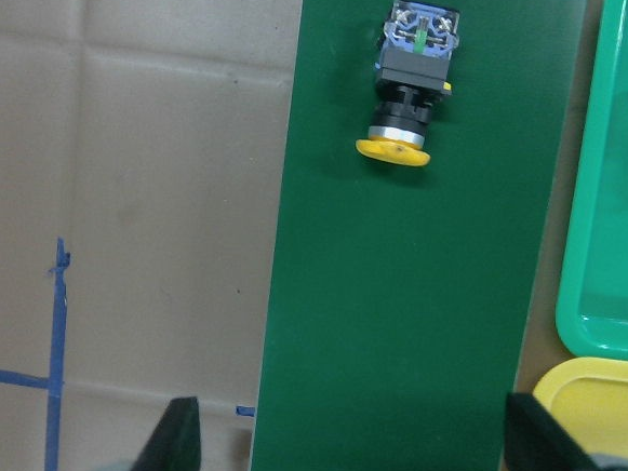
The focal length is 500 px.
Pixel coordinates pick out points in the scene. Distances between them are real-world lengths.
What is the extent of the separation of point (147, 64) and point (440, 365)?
27.3cm

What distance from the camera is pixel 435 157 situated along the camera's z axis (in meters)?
0.271

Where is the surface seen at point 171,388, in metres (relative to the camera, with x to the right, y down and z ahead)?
(-0.107, 0.114, 0.377)

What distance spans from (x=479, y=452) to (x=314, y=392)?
10.5 centimetres

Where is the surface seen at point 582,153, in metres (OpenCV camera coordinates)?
(0.167, -0.051, 0.309)

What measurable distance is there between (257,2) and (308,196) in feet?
0.486

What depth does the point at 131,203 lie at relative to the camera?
0.356 meters

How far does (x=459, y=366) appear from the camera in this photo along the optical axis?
0.290 meters

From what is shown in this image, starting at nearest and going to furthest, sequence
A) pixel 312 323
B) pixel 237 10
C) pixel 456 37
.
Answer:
pixel 456 37
pixel 312 323
pixel 237 10

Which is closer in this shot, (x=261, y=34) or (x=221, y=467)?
(x=261, y=34)

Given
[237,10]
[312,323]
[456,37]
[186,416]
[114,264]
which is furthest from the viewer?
[114,264]

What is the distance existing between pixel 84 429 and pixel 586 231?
1.265 ft

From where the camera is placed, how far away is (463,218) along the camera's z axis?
27.6 centimetres

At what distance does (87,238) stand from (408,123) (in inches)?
9.62

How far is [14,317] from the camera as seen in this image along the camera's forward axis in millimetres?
373

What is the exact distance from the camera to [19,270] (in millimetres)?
367

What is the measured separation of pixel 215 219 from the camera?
1.165 ft

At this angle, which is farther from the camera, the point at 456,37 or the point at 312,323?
the point at 312,323

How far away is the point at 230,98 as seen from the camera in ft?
1.118

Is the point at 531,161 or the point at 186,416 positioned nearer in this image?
the point at 186,416

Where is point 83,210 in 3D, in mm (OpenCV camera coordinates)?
(-165, -18, 358)

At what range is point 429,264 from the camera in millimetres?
281

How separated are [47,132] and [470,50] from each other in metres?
0.286
